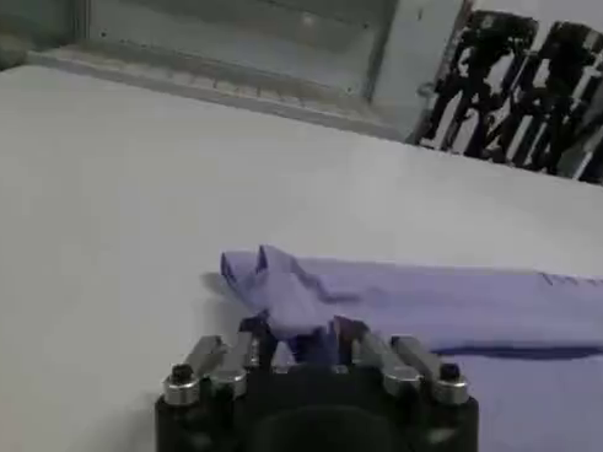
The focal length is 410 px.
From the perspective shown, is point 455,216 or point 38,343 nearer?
point 38,343

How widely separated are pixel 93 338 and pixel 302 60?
4.072 feet

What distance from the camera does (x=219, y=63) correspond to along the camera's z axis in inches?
49.66

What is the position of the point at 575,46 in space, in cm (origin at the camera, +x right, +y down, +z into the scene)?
(78.5, -51.7, 121.1)

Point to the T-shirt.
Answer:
(473, 307)

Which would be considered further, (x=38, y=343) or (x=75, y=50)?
(x=75, y=50)

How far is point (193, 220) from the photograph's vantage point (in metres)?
0.387

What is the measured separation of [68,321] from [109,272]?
0.180ft

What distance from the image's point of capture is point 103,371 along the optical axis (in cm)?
22.8

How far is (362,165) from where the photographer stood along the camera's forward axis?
0.631 meters

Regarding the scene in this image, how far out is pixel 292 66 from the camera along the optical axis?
1327mm

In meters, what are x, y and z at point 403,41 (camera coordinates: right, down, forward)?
(0.326, -0.596, 1.331)

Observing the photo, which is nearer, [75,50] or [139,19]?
[75,50]

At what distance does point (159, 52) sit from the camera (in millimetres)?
1206

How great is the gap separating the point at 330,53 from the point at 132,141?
97.8cm

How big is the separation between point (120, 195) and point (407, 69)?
4.003 feet

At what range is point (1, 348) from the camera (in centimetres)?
22.3

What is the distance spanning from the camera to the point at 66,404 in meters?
0.206
